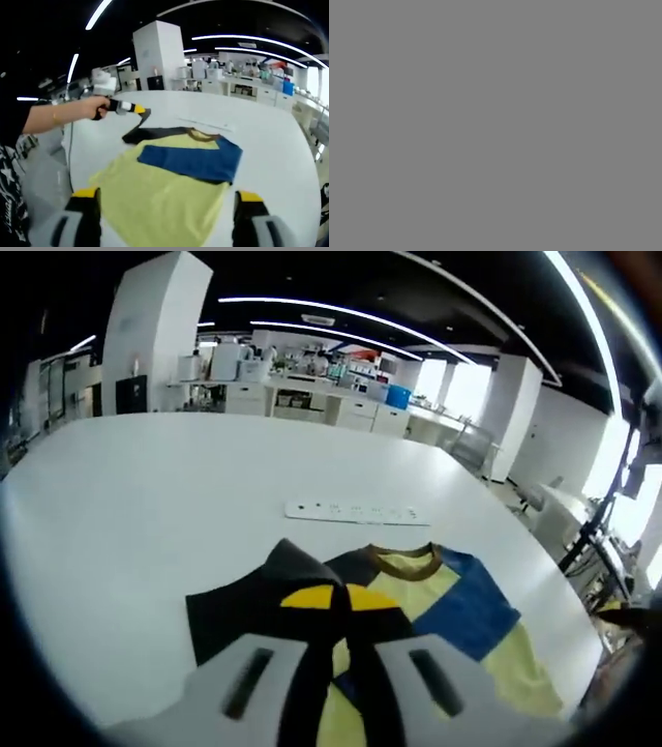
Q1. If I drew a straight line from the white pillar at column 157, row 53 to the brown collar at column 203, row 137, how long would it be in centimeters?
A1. ~274.5 cm.

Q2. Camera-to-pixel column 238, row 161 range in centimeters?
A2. ~28.5 cm.

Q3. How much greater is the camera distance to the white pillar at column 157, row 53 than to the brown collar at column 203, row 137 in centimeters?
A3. ~207.6 cm.

